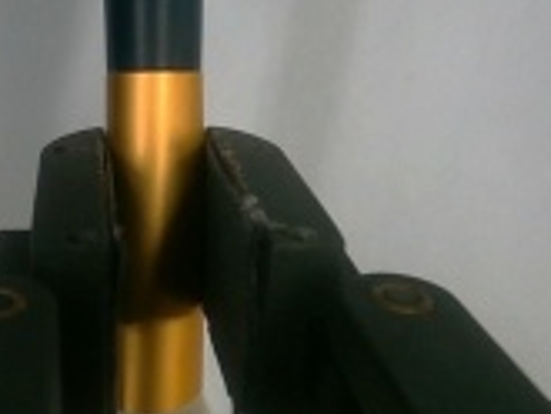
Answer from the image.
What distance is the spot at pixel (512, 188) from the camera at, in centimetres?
18.3 cm

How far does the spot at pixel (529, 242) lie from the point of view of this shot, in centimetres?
18.4 cm

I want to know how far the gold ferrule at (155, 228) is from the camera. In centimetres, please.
9.1 cm

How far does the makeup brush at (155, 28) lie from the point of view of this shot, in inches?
3.4 in

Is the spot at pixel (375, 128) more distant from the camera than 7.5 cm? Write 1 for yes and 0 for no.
1

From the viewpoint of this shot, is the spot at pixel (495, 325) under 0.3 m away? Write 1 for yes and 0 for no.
1

